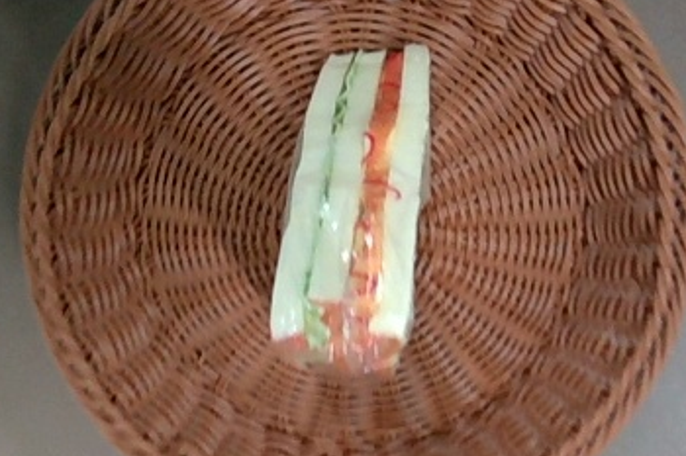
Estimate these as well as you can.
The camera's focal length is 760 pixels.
The sandwich is roughly 5.4 centimeters across.
The basket appears at a camera distance of 34.9 centimeters.
